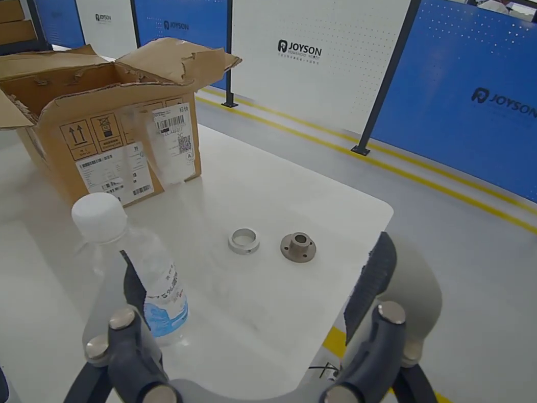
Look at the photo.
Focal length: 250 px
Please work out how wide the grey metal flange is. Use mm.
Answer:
54 mm
